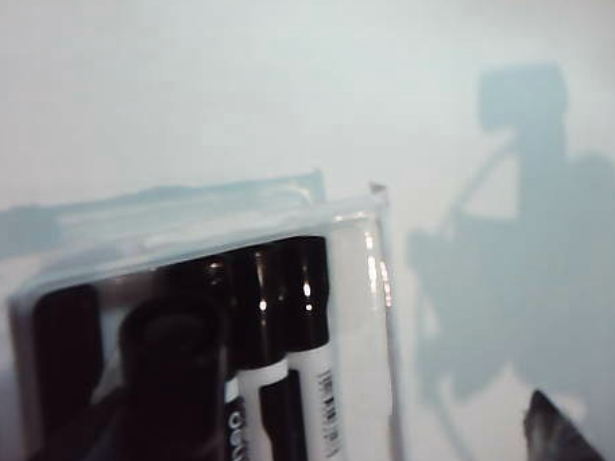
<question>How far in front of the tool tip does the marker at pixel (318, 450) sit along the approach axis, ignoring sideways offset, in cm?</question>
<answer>About 4.7 cm.</answer>
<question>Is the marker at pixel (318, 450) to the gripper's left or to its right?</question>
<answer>Left.</answer>
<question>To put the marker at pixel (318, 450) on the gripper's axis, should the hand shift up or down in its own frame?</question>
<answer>Down.</answer>
